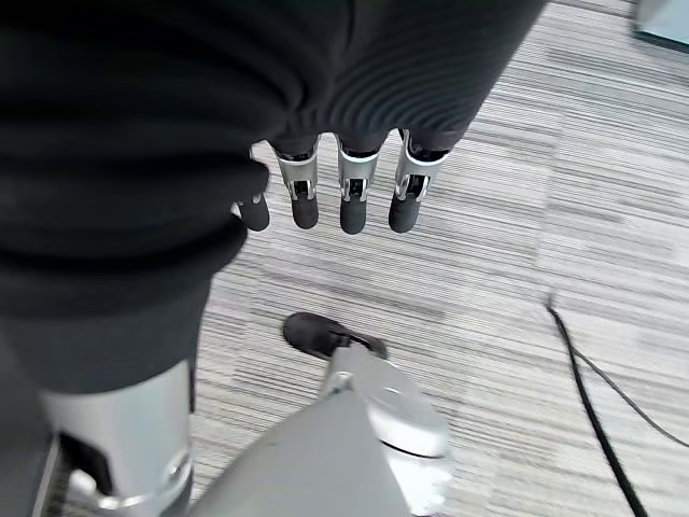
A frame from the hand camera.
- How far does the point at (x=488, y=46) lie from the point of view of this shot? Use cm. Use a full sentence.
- The distance between the lens and the point at (x=488, y=46) is 6.6 centimetres.
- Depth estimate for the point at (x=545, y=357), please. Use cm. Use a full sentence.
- The estimated depth of the point at (x=545, y=357) from the camera is 56.8 centimetres.
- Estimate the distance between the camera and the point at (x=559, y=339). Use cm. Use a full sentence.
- Looking through the camera, the point at (x=559, y=339) is about 56.9 centimetres away.
